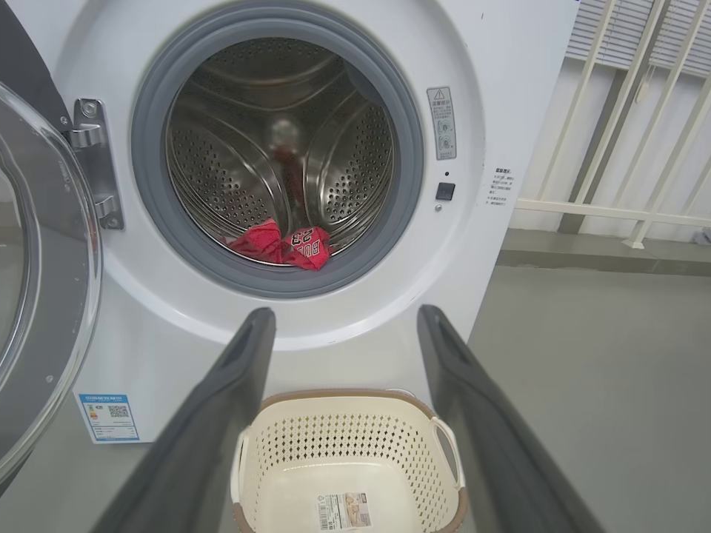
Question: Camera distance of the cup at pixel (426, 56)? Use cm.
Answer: I can't see the cup here.

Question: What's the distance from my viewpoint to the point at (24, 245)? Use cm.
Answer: roughly 28.8 cm

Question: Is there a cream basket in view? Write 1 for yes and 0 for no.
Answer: 1

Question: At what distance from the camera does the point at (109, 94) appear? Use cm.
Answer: roughly 37.3 cm

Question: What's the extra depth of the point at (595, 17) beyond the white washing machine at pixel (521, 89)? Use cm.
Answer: roughly 88.8 cm

